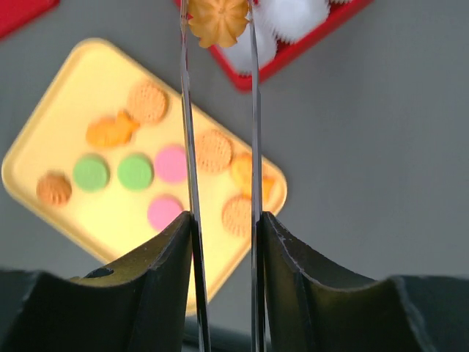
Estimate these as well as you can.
Moving leftward in the image from the pink cookie at [170, 160], is the gripper heading away from or toward the round orange cookie at [53, 188]? toward
With sorted(objs, key=lambda o: o.x), would the red box at [341, 14] appear before or after a detection at the image's centre column? after
If I flick the red box at [341, 14] sideways toward whichever left-or-right border of the image is farthest, does it go right or left? left
